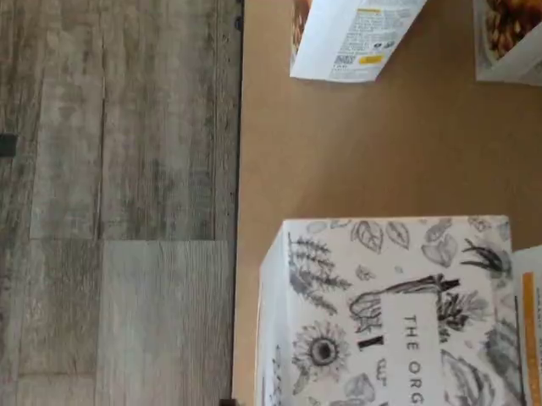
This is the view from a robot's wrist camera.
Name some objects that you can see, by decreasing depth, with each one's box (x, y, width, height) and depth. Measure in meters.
- white orange box: [473, 0, 69, 85], 0.309 m
- white orange box: [290, 0, 137, 83], 0.287 m
- white floral box: [255, 216, 268, 190], 0.134 m

